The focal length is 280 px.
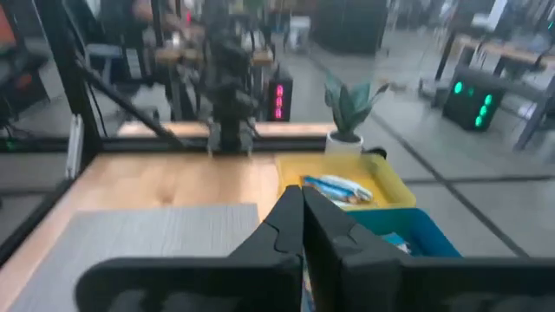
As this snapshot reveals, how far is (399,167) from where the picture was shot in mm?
2388

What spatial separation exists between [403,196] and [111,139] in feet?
2.507

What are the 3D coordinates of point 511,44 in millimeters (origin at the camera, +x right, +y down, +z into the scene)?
(2461, -1149, 2918)

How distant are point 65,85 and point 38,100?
10.789ft

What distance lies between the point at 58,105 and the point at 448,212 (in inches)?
156.18

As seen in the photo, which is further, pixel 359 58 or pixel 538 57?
pixel 359 58

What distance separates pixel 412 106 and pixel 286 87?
1.914 metres

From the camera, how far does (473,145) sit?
9.205 feet

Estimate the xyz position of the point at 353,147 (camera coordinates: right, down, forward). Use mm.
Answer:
(192, -16, 705)

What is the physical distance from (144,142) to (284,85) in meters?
2.153

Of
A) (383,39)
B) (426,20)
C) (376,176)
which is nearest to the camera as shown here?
(376,176)

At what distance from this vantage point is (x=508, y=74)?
3.084 metres

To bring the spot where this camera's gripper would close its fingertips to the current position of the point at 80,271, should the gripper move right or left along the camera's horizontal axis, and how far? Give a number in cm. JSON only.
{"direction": "left", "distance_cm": 32.5}

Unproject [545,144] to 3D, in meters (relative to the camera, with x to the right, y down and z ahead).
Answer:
(2.787, -0.100, 2.890)

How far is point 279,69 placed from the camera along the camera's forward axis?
3.018 m

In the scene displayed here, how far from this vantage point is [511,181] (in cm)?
228.7

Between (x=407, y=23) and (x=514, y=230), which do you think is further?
(x=407, y=23)

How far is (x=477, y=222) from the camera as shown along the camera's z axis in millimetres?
1840

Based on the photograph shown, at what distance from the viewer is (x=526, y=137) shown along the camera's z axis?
9.087 feet

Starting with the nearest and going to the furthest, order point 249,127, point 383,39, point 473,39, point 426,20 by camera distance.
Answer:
point 249,127 < point 473,39 < point 426,20 < point 383,39

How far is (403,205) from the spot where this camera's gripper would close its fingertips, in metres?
0.482

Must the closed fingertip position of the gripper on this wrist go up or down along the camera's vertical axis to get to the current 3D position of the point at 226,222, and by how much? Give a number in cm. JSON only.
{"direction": "down", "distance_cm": 11.7}

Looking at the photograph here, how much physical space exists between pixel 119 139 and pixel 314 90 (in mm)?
3504

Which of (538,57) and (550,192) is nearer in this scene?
(550,192)

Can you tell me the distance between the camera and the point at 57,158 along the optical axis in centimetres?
72.0

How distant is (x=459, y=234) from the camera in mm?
1740

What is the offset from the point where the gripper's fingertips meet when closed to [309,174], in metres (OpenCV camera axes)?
(0.070, 0.033, 0.595)
